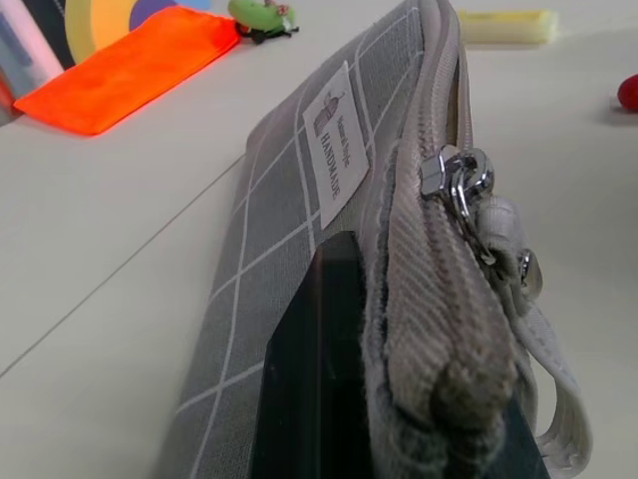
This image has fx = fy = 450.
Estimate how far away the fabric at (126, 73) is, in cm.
44.3
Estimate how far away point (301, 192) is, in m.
0.140
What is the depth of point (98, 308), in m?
0.194
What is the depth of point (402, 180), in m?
0.075
